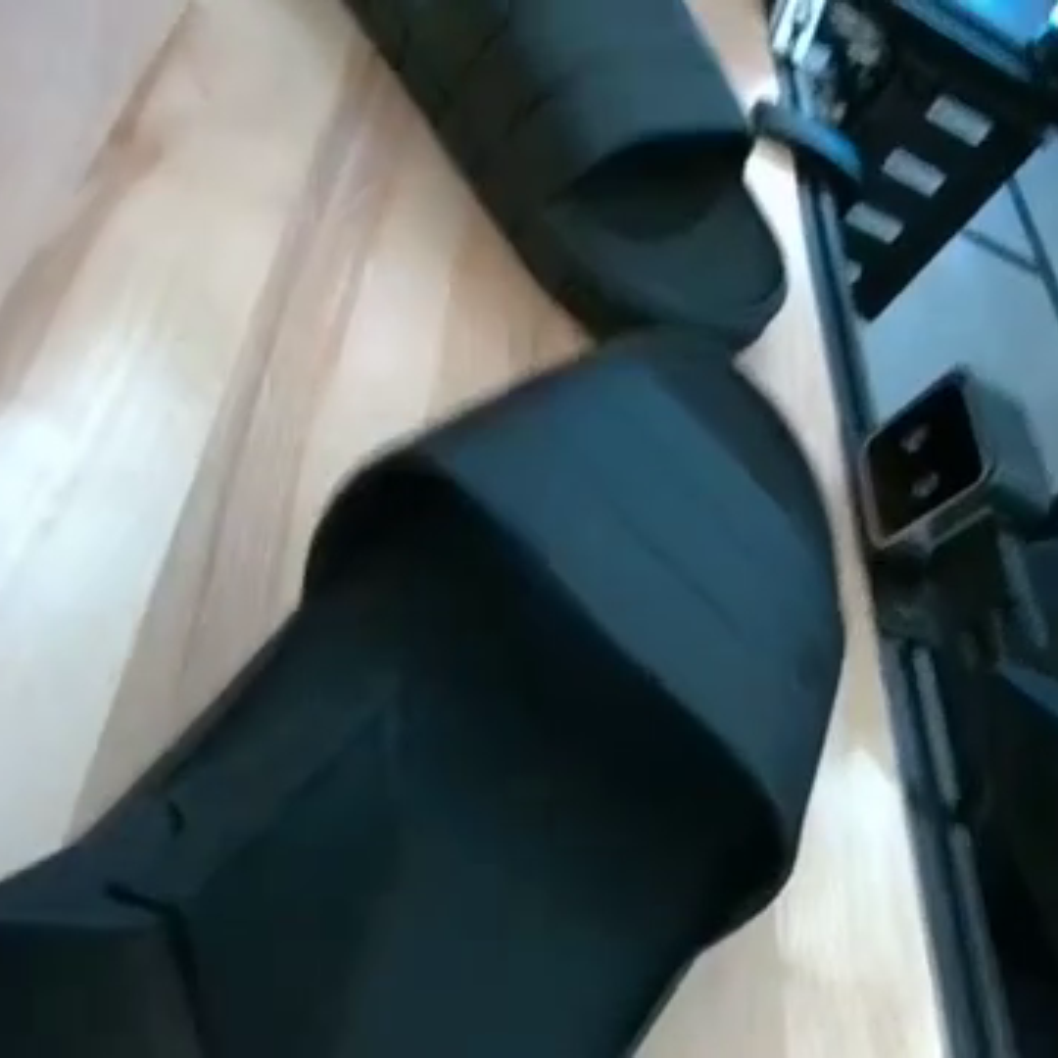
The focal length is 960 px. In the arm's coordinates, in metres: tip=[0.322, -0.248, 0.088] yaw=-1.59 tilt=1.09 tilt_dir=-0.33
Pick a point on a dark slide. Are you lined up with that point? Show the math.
Dark slide: at (574, 92)
Where the gripper would land if lowered vertically: (461, 875)
Error right in the image ≈ 0.006 m
Error up in the image ≈ 0.235 m
Image right, in the arm's axes = (cos(yaw), sin(yaw)) = (cos(-1.59), sin(-1.59)) = (-0.019, -1.000)
Image up, in the arm's axes = (-sin(yaw), cos(yaw)) = (1.000, -0.019)
Move = error right × image right + error up × image up = 0.006 × (-0.019, -1.000) + 0.235 × (1.000, -0.019) = (0.235, -0.010) m
Target = tip + move = (0.322, -0.248) + (0.235, -0.010) = (0.557, -0.258) m
Distance to move = √(0.235² + (-0.010)²) = 0.235 m
Lined up (within 0.02 m)? 0.235 ≥ 0.02, so no
